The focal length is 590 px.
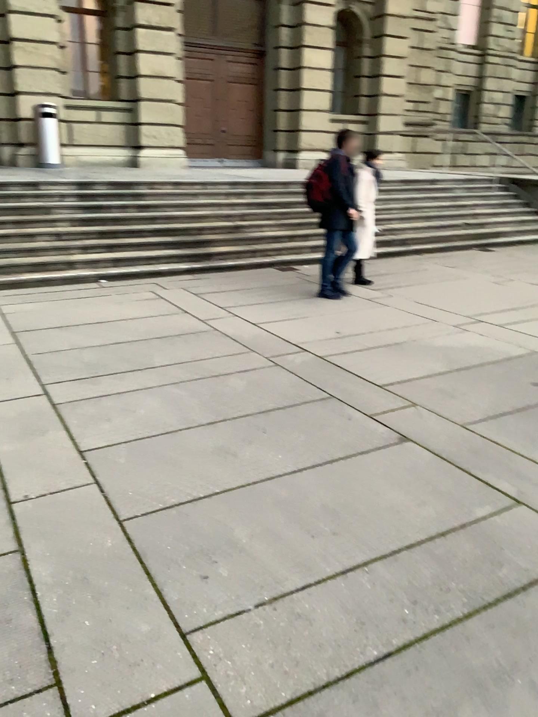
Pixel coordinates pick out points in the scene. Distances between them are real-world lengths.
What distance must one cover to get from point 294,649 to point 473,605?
0.68 metres

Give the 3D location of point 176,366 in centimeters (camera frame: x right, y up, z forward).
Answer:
(-68, -12, 445)

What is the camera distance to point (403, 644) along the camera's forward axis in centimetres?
194

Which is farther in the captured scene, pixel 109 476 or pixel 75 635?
pixel 109 476

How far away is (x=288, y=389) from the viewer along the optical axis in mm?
4066

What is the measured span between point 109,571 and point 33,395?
6.57 ft

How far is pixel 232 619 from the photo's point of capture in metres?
2.03

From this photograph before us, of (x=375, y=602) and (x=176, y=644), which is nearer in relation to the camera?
(x=176, y=644)

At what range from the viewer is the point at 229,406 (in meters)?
3.77

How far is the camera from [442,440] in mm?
3365

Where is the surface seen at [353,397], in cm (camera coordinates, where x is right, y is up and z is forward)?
(57, -31, 395)

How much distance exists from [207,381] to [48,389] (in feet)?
3.53

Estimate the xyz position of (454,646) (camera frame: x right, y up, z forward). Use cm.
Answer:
(60, -96, 193)

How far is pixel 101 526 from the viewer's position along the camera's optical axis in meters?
2.52

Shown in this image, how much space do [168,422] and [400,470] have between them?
1374 millimetres

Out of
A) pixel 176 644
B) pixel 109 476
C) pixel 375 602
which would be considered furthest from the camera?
pixel 109 476

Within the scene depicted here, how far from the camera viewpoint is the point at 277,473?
299cm

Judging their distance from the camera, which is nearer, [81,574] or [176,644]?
[176,644]

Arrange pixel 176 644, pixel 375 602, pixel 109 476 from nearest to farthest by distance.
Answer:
pixel 176 644
pixel 375 602
pixel 109 476

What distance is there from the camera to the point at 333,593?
7.07 ft

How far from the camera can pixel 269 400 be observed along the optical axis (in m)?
3.88

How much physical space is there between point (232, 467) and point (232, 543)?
2.07 ft

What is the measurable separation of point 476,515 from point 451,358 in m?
2.26
